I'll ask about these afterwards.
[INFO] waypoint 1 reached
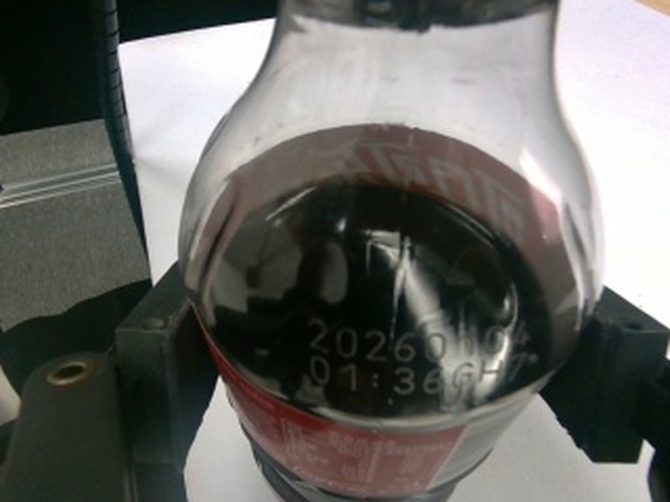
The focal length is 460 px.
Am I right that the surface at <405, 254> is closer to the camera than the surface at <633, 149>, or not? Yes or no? yes
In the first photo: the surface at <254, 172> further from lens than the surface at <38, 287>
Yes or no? no
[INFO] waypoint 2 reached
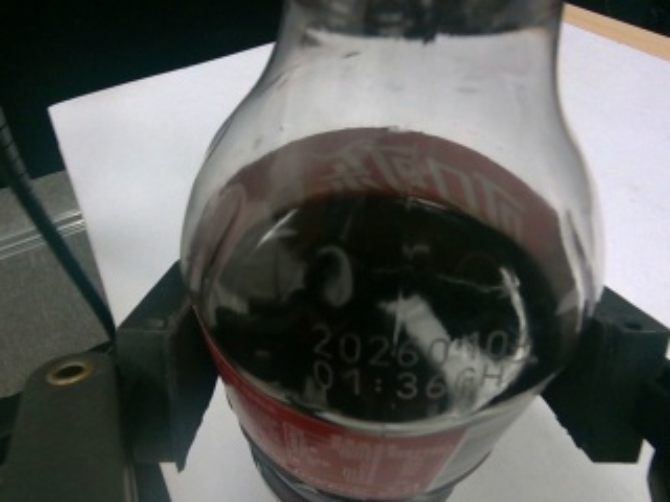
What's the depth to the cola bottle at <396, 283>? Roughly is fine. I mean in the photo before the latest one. 0.06 meters
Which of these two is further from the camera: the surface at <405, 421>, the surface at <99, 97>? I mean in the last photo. the surface at <99, 97>
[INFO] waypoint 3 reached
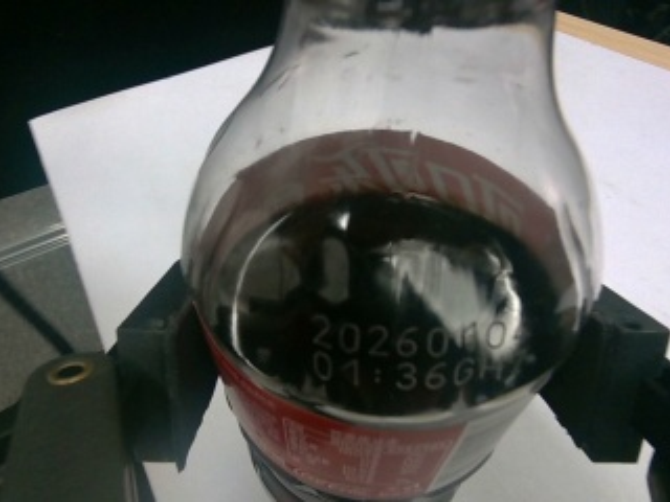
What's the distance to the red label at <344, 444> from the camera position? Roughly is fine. 0.07 meters
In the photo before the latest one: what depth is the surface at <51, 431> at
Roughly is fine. 0.06 meters
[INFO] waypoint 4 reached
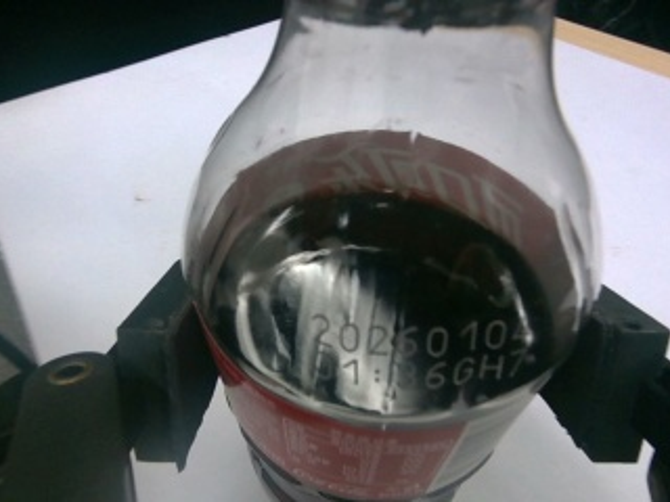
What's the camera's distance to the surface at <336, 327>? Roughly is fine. 0.06 meters
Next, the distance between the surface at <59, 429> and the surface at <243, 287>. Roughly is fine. 0.03 meters
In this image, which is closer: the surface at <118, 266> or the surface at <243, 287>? the surface at <243, 287>
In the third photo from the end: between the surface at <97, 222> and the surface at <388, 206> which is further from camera the surface at <97, 222>
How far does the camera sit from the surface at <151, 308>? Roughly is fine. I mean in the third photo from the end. 0.08 meters
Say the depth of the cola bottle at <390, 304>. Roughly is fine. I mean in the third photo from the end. 0.06 meters
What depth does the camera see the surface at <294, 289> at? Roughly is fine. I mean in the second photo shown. 0.07 meters
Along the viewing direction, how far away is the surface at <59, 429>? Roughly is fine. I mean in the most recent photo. 0.05 meters
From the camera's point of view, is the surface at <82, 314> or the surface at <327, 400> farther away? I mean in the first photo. the surface at <82, 314>
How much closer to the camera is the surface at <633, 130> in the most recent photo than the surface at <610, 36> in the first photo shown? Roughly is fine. 0.07 meters
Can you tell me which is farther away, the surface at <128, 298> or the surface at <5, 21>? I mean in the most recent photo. the surface at <5, 21>
